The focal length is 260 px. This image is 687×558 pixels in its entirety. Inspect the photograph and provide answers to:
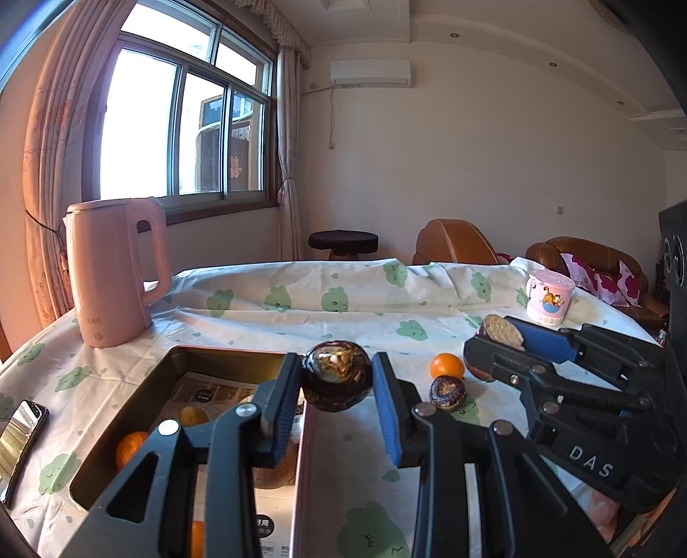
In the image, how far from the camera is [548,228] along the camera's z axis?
2029 mm

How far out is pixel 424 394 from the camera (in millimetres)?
242

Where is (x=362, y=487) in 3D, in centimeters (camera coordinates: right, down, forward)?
(1.9, 13.8, 14.9)

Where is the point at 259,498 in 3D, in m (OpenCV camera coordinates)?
(-0.052, 0.141, 0.134)

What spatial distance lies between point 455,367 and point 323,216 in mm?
2468

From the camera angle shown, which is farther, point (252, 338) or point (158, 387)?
point (252, 338)

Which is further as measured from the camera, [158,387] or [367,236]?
[367,236]

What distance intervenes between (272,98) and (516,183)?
97.43 inches

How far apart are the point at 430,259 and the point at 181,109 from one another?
6.066 feet

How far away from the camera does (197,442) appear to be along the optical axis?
2.55 inches

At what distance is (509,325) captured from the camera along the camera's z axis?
0.135 metres

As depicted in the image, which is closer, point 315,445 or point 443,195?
point 315,445

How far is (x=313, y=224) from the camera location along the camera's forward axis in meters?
2.596

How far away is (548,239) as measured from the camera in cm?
206.9

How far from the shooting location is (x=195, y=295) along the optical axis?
0.395 metres

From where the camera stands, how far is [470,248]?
127.1 centimetres

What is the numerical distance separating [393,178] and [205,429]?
8.415 feet

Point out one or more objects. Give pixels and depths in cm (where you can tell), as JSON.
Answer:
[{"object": "phone", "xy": [19, 438]}, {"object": "small dark fruit", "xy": [448, 393], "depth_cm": 21.6}, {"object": "stool", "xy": [344, 241], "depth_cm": 204.8}, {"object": "pink lidded cup", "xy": [550, 298], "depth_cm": 35.5}, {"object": "metal tin", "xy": [180, 356], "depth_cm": 23.5}, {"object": "pink kettle", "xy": [114, 275], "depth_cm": 27.7}]
